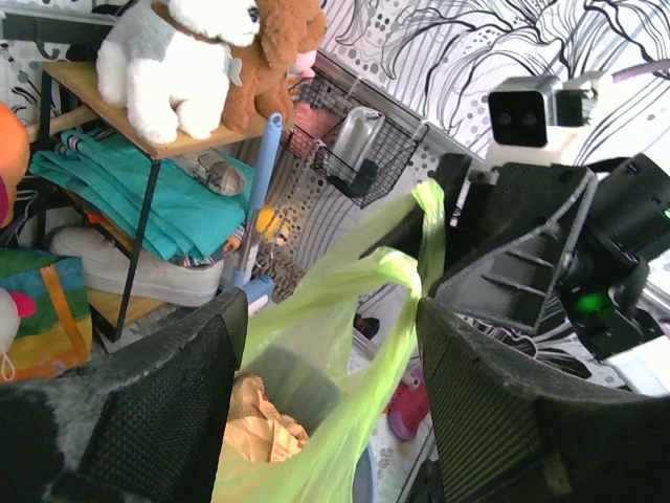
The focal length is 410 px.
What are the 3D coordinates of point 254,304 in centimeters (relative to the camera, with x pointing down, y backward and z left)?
(9.1, -82.4, 16.0)

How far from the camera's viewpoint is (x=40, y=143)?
585mm

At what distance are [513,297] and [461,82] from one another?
61.5cm

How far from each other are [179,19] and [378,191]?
487 mm

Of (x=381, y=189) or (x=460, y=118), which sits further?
(x=381, y=189)

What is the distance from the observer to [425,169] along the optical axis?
31.81 inches

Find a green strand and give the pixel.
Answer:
[403, 347]

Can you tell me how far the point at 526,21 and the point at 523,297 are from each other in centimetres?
61.3

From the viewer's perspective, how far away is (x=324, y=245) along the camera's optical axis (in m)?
1.015

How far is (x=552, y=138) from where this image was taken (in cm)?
25.2

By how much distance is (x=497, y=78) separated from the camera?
27.07 inches

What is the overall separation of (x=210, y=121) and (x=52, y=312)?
1.296 feet

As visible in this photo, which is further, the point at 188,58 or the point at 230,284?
the point at 230,284

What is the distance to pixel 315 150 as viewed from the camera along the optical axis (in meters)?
0.704

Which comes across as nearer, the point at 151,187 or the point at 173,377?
the point at 173,377

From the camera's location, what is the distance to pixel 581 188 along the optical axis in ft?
0.697

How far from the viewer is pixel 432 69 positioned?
737mm

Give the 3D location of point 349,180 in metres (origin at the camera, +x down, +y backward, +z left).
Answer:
(-0.142, -0.745, -0.027)
